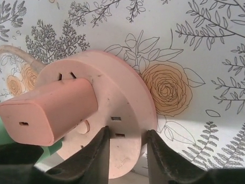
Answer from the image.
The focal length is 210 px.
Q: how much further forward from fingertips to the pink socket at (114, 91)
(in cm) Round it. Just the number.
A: 1
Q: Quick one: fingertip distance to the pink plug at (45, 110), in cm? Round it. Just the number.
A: 6
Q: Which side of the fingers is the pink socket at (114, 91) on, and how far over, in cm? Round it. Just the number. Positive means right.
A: -1
